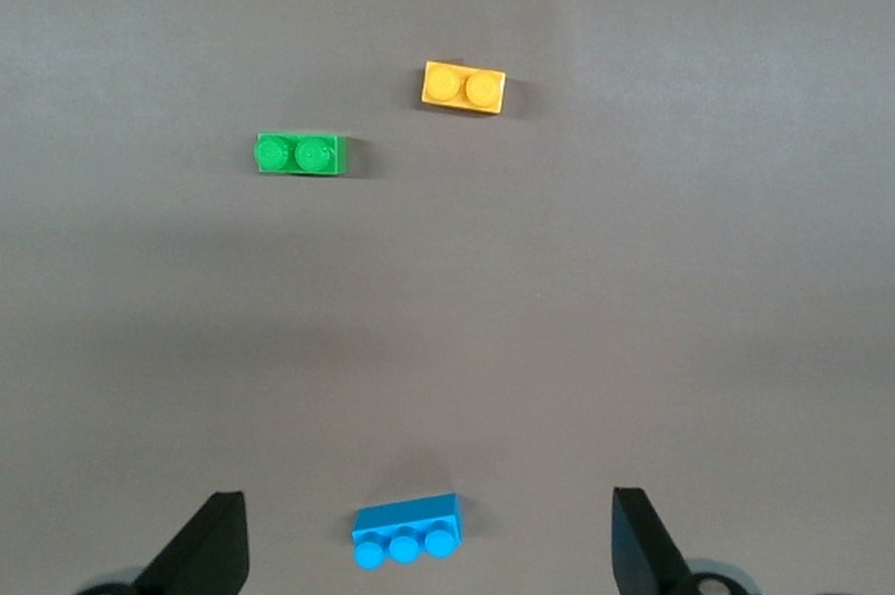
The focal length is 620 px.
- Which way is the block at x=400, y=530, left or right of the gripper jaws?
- The block at x=400, y=530? left.
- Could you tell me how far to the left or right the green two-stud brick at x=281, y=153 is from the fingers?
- 13.7 cm left, roughly.
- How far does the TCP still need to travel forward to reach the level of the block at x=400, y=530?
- That'd be 37.2 cm.
